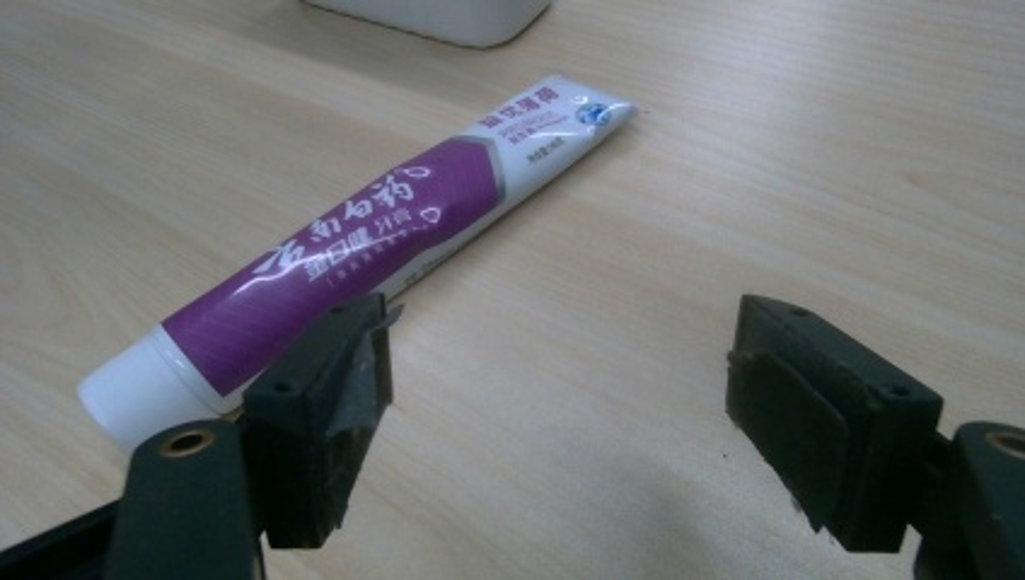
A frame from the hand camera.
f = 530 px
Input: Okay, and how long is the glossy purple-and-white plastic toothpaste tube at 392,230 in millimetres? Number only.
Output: 187
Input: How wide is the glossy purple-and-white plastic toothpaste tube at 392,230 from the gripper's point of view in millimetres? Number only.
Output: 29
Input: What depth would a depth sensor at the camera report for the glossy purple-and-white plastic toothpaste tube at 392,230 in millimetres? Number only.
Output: 156
